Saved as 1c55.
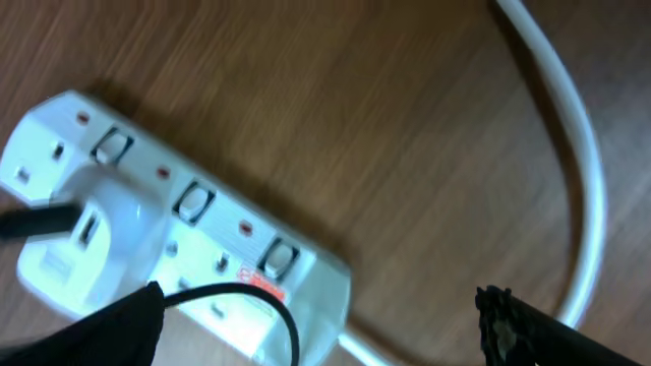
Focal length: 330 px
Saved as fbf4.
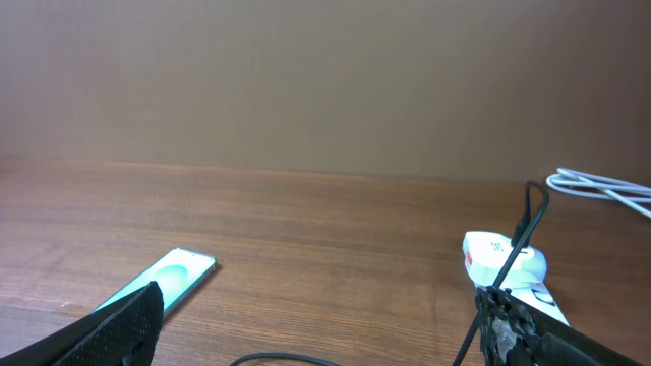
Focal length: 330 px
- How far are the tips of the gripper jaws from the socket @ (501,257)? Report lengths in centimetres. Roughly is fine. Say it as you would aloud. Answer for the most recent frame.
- Twenty-nine centimetres.
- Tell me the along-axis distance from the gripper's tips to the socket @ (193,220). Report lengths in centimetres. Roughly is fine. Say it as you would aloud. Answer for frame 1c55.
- Eight centimetres.
